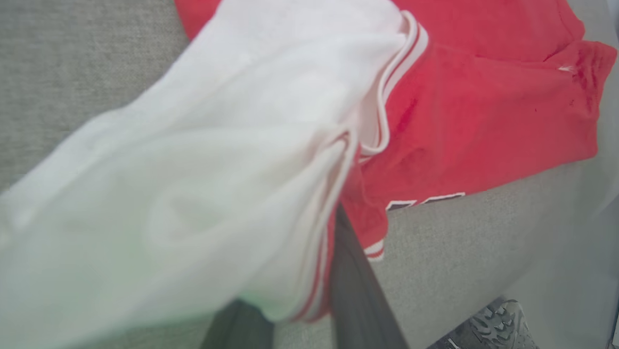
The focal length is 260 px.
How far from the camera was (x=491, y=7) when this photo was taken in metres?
0.202

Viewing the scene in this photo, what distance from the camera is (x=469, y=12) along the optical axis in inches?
7.48

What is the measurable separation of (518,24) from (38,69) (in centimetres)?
32.9

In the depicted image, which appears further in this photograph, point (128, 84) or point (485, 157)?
point (485, 157)

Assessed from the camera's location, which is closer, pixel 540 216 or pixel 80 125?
pixel 80 125

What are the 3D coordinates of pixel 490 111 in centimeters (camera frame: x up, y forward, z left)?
(4.7, 18.9, -13.5)

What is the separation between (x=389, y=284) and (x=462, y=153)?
10.2 centimetres

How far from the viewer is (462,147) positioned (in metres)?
0.178

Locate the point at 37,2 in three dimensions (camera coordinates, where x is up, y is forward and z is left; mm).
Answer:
(68, 97, 109)

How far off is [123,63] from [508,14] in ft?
0.940

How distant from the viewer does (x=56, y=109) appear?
98mm

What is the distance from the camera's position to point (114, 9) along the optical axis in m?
0.107

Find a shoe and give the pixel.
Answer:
(500, 325)

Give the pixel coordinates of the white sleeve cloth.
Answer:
(188, 189)

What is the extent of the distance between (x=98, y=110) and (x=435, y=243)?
20.1 cm

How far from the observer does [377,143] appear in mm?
130

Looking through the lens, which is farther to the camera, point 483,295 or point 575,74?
point 575,74

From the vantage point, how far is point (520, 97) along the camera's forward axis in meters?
0.204

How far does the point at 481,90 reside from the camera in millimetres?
183
